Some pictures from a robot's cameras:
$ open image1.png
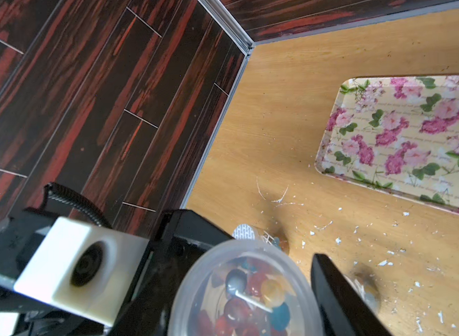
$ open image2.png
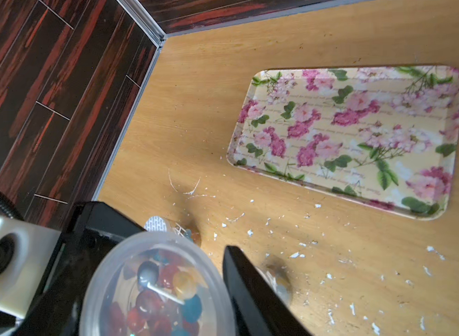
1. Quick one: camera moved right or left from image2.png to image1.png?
left
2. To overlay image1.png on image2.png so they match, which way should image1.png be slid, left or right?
left
